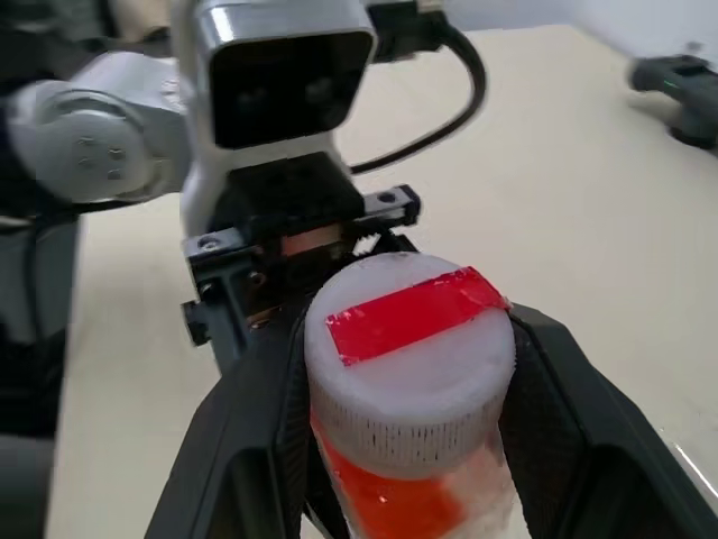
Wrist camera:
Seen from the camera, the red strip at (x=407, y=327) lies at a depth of 8 cm.
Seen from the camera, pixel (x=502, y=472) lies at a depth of 9 cm.
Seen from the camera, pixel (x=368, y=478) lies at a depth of 8 cm.
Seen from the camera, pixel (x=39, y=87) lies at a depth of 19 cm.
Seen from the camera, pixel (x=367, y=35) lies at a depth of 12 cm.
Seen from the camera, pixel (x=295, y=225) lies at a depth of 13 cm.
